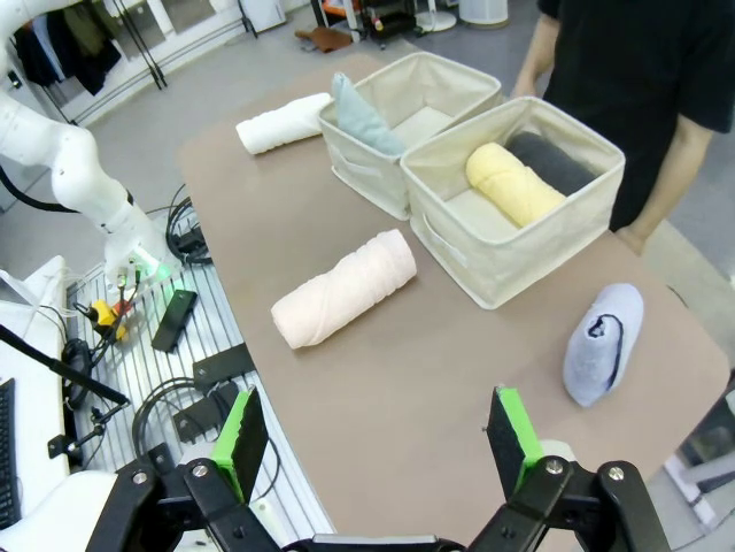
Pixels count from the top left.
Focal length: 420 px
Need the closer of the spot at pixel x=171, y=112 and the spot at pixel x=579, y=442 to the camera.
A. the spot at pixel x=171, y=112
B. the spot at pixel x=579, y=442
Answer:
B
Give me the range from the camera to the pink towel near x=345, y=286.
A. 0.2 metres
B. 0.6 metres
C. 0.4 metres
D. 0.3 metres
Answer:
B
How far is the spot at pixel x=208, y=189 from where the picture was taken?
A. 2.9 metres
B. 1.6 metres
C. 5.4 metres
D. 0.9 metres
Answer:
D
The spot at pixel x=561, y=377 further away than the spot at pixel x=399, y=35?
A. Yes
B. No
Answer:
B
